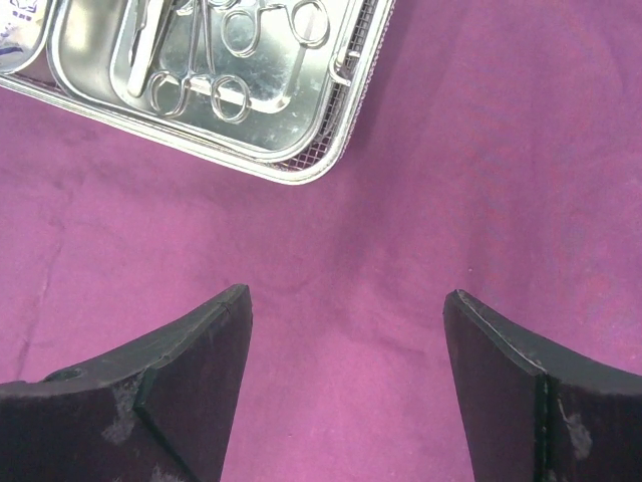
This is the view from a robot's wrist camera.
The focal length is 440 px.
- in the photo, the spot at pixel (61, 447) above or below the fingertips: below
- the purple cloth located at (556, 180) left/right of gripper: right
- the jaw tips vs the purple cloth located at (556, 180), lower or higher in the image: lower
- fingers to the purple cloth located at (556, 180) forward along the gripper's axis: 13 cm
